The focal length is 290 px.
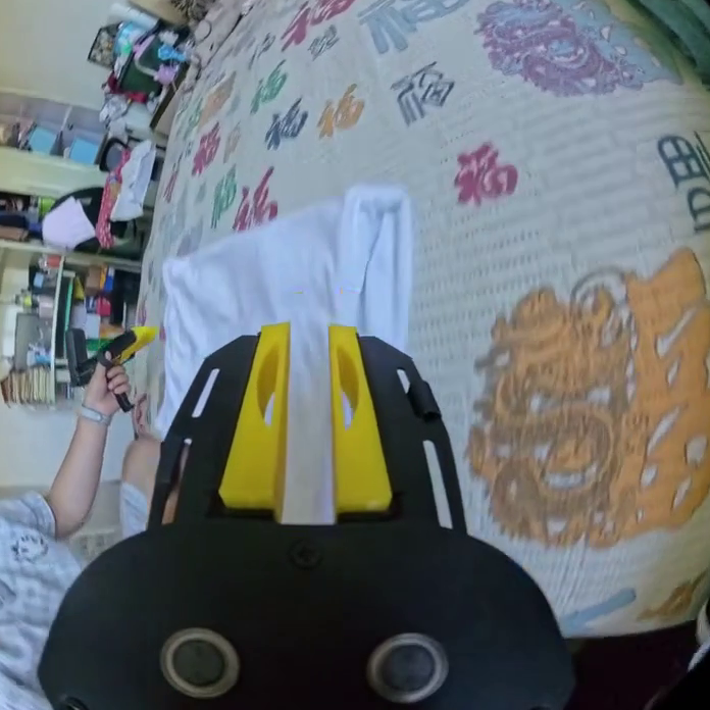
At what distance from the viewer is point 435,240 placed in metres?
0.196

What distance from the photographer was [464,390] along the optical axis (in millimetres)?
185

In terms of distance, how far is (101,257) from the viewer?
5.297 ft

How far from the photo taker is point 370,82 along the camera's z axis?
0.726 feet

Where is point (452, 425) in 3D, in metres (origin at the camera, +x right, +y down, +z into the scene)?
(0.067, 0.048, 0.190)

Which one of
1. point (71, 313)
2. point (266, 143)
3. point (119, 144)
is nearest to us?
point (266, 143)

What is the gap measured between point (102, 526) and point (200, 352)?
2235 mm

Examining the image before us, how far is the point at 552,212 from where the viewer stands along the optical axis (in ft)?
0.476

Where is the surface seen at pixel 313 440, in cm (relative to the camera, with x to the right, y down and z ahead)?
(-3.8, 8.1, 26.3)

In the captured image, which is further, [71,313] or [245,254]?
[71,313]

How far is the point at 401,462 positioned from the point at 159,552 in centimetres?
5.9

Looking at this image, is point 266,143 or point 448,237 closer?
point 448,237

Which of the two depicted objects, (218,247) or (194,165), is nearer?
(218,247)

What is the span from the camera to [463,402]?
18.6 cm

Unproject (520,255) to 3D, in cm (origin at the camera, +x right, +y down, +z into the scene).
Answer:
(10.7, -6.0, 16.1)

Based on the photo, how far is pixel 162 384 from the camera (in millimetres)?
564

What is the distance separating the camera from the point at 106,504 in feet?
5.495

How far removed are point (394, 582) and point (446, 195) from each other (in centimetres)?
22.2

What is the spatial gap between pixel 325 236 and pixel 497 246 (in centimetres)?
15.7

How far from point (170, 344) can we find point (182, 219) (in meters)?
0.300

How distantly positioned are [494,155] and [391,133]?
101mm

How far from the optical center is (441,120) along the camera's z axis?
183 millimetres

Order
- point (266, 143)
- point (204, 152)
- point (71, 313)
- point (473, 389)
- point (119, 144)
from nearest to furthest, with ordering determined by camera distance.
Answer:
point (473, 389) → point (266, 143) → point (204, 152) → point (119, 144) → point (71, 313)
